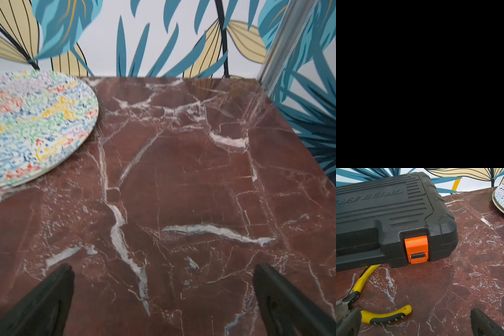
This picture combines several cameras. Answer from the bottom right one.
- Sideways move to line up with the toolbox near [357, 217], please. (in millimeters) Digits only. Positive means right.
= -109
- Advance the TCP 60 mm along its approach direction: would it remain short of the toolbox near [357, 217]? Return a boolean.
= True
